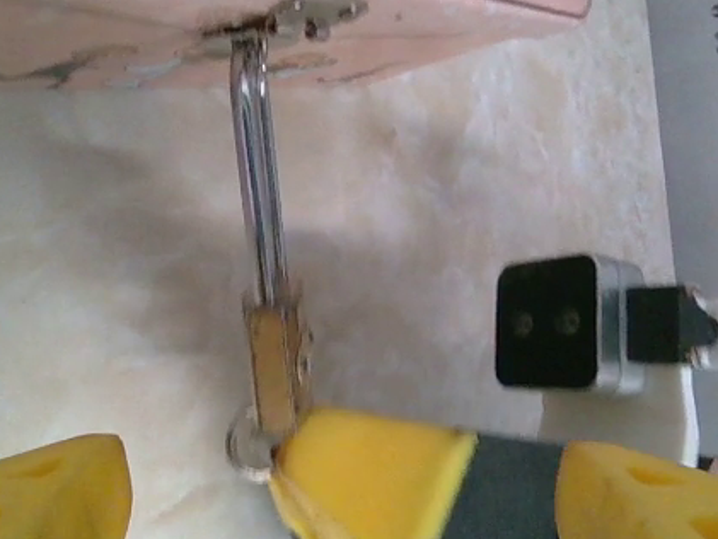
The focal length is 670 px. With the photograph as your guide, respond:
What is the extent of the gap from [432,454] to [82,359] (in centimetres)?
8.6

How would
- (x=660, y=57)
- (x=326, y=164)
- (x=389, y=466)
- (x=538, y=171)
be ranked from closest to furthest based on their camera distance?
(x=389, y=466), (x=326, y=164), (x=538, y=171), (x=660, y=57)

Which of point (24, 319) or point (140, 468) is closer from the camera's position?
point (24, 319)

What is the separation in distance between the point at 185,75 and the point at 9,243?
0.198ft

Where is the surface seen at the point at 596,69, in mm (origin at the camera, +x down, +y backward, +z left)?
(-138, -457, -163)

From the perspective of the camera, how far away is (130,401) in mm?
171

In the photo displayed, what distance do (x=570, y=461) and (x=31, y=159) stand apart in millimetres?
133

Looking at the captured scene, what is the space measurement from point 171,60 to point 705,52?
0.606 metres

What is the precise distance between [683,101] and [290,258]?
541 millimetres

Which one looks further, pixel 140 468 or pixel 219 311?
pixel 219 311

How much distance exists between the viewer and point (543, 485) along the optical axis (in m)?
0.154

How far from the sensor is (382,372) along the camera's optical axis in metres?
0.251

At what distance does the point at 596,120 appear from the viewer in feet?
1.468

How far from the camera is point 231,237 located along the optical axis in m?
0.200

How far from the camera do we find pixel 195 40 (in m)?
0.135

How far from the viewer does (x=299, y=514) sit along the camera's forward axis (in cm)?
15.4

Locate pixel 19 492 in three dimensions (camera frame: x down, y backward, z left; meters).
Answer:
(0.025, -0.074, 0.038)

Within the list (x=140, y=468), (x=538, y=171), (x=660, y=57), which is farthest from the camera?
(x=660, y=57)

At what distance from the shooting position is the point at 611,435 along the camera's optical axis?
0.203 metres

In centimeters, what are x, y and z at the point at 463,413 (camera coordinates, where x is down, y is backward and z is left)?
(6.1, -29.1, -4.4)

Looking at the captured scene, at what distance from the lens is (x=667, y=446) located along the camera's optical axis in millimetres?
192

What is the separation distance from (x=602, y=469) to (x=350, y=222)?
16.9 centimetres

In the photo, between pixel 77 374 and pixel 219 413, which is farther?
pixel 219 413
